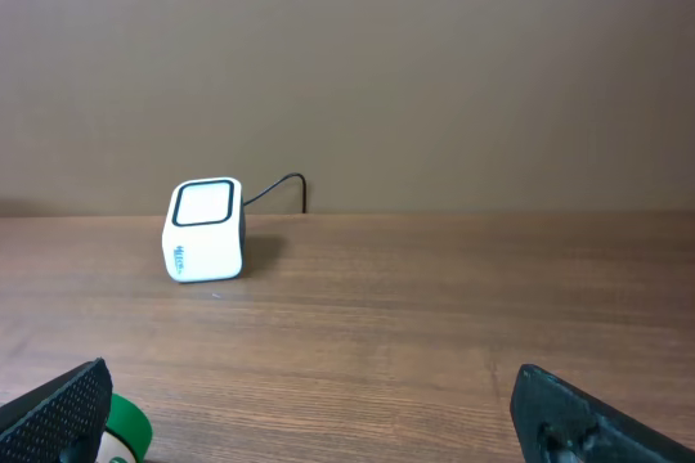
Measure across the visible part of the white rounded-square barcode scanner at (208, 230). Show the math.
Actual size ≈ 9.3 cm
Endpoints: (164, 230), (243, 230)
Size in the image = 243 − 164 = 79 px
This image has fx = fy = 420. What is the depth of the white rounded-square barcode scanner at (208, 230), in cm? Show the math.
Depth = focal length × actual size ÷ size in the image = 420 × 9.3 ÷ 79 = 49.4 cm
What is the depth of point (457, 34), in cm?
50.3
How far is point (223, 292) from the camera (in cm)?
47.1
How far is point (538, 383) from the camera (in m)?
0.08
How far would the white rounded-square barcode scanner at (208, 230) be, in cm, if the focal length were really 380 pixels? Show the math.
Depth = focal length × actual size ÷ size in the image = 380 × 9.3 ÷ 79 = 44.7 cm
